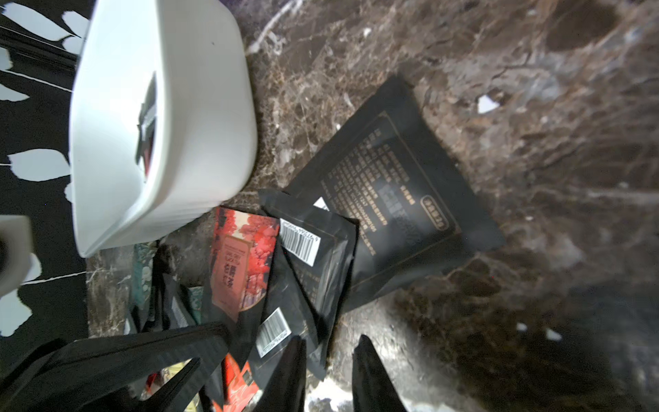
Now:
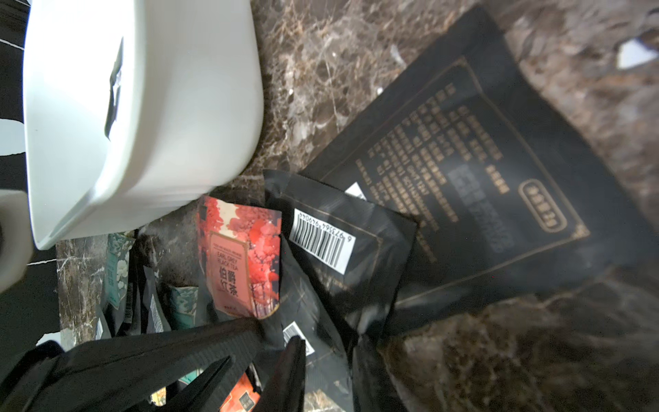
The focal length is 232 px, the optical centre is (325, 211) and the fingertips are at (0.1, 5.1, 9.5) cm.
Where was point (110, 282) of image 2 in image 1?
[136, 286]
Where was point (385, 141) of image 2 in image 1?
[338, 167]
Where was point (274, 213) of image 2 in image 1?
[274, 220]
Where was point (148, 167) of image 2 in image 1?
[171, 190]
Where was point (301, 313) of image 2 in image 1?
[285, 300]
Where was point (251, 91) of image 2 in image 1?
[247, 127]
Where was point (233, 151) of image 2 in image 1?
[235, 174]
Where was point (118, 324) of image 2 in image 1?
[143, 323]
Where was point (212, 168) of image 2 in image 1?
[219, 188]
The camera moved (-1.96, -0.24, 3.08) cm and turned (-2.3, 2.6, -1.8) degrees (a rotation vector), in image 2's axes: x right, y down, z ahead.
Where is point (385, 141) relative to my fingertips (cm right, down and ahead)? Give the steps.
Same point in image 1: (338, 167)
Lens distortion: small
Corrected for the turn = (338, 167) rotated by (2.3, -2.6, 1.8) degrees = (329, 158)
Parallax in x = 329 - 385 = -56 px
Pixels from centre = 329 - 325 = 4 px
Depth = (focal length · move right - pixels from centre · move ahead) / parallax = (232 · (-1.96) - 4 · 3.08) / (-56) = (-454.72 - 12.32) / (-56) = -467.04 / (-56) = 8.3 cm
Right of the camera ≈ 2.2 cm
Down from the camera ≈ -2.3 cm
Offset = (right, down, depth) - fingertips = (2.2, -2.3, 8.3) - (0.1, 5.1, 9.5) = (2.1, -7.4, -1.2) cm
Is that point where the fingertips would close? no
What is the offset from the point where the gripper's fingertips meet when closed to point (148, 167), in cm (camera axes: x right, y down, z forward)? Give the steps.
Same point in image 1: (171, 190)
Lens distortion: small
Corrected for the turn = (171, 190) rotated by (2.3, -2.6, 1.8) degrees = (155, 175)
Parallax in y = 175 - 167 = 8 px, too small to triangulate
Estimated depth ≈ 8.8 cm
Right of the camera = (x - centre x) · depth / focal length = (148 - 325) · 8.8 / 232 = -6.7 cm
Down from the camera = (y - centre y) · depth / focal length = (167 - 211) · 8.8 / 232 = -1.7 cm
Offset = (right, down, depth) - fingertips = (-6.7, -1.7, 8.8) - (0.1, 5.1, 9.5) = (-6.8, -6.8, -0.7) cm
Is that point where the fingertips would close? no
